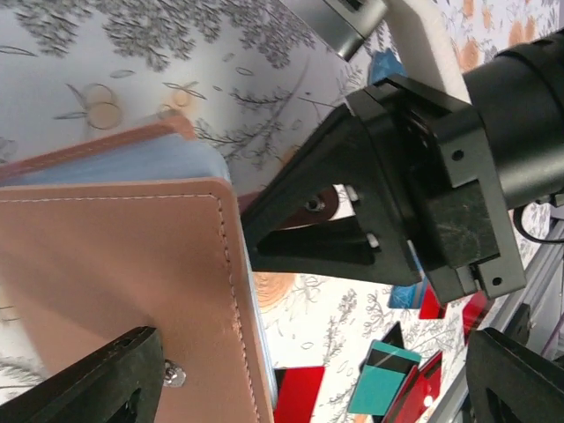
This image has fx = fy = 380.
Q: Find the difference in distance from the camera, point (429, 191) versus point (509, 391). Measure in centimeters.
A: The offset in depth of point (429, 191) relative to point (509, 391) is 4.4 cm.
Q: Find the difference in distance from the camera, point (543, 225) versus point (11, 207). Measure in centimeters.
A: The offset in depth of point (543, 225) relative to point (11, 207) is 43.9 cm.
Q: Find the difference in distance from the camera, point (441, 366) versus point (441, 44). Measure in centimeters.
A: The offset in depth of point (441, 366) relative to point (441, 44) is 25.2 cm.
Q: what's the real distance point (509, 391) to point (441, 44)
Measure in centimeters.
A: A straight line from point (509, 391) to point (441, 44) would be 9.4 cm long.
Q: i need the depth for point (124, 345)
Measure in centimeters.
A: Measured from the camera, point (124, 345) is 7.8 cm away.
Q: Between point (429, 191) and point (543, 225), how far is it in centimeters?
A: Measured in 3D, the distance from point (543, 225) to point (429, 191) is 55.3 cm.
